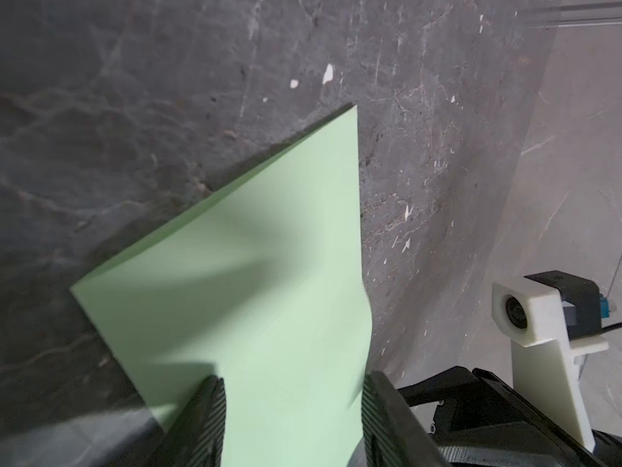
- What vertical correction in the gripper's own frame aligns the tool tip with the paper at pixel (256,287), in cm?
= up 2.4
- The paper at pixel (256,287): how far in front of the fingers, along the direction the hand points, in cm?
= 1.8
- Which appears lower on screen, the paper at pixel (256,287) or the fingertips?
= The fingertips
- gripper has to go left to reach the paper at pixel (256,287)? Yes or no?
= Yes
